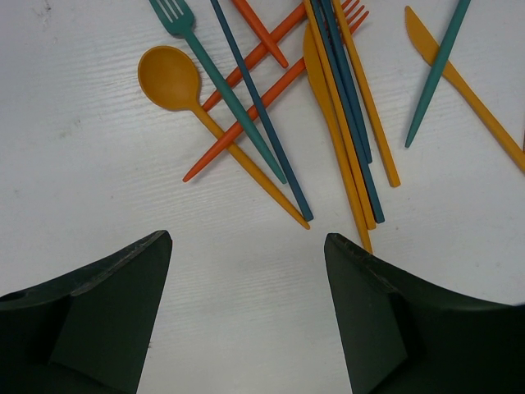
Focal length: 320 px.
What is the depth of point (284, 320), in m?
0.273
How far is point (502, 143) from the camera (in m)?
0.247
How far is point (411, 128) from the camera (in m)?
0.243
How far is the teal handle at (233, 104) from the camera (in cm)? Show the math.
Real size ≈ 13.0 cm
Edge pixels: (186, 32), (285, 182)
Size in the image = sqrt((285 - 186)^2 + (182 - 32)^2) = 180 px
Depth = focal length * real size / size in the image = 320 * 13.0 / 180 = 23.1 cm
